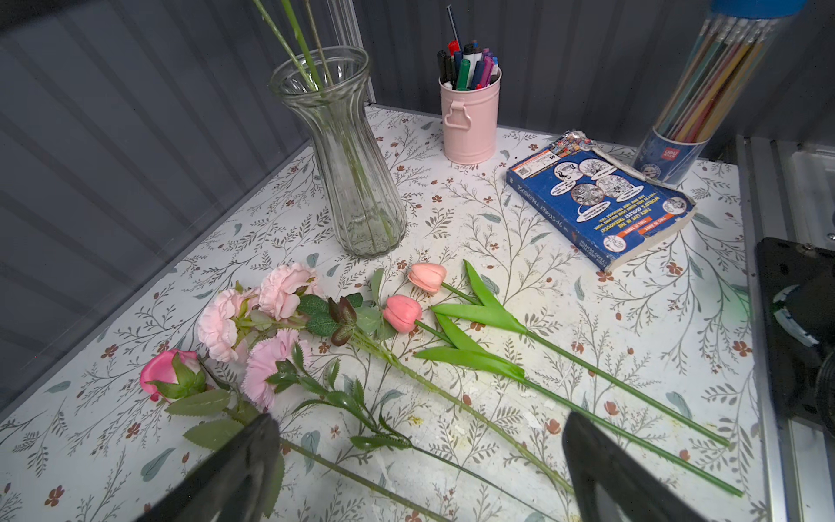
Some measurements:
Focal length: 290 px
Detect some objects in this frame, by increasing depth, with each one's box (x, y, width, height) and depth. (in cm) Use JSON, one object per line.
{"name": "clear pencil container", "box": [633, 0, 172, 186], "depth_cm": 27.7}
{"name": "pink rose", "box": [241, 329, 71, 80], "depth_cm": 29.1}
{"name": "pink tulip", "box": [140, 349, 60, 46], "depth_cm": 30.8}
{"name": "light pink carnation", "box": [197, 287, 62, 75], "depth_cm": 30.9}
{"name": "pink tulip", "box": [382, 295, 40, 38], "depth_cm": 31.9}
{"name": "pink rose", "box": [259, 263, 65, 56], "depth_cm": 32.5}
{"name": "pink tulip", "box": [408, 263, 39, 32], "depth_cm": 34.3}
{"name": "clear glass vase", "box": [270, 46, 136, 211], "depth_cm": 35.4}
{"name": "blue paperback book", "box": [507, 139, 188, 132], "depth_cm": 36.5}
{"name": "marker pen", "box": [455, 59, 16, 32], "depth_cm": 42.4}
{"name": "pink metal cup", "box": [440, 73, 61, 91], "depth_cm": 43.7}

